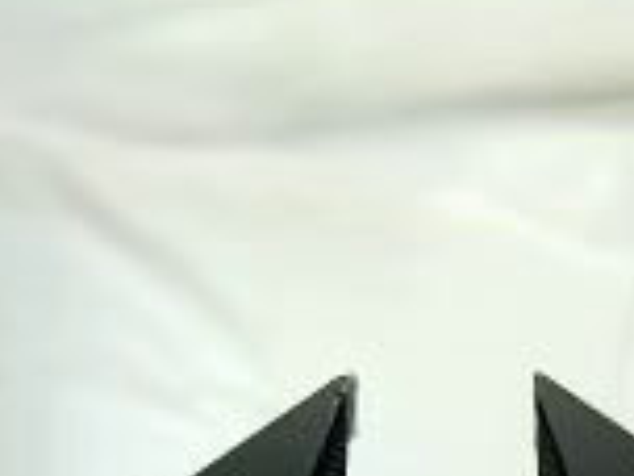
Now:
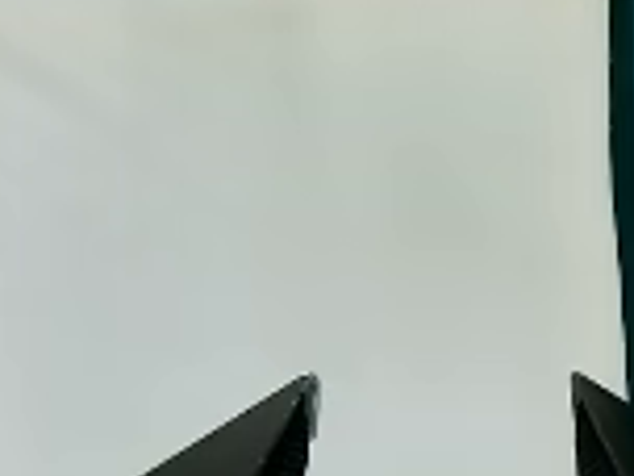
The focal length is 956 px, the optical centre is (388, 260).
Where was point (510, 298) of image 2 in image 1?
out of view
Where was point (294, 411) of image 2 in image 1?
on the gripper
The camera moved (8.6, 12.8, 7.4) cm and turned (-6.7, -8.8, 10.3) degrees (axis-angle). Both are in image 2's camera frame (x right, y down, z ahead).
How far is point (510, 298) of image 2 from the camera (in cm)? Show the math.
Same point in image 1: out of view, so can't triangulate
Estimated depth ~ 29.2 cm
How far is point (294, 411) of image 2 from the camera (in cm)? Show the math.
Same point in image 1: it moves with the camera, so can't triangulate
Estimated depth ~ 14.9 cm
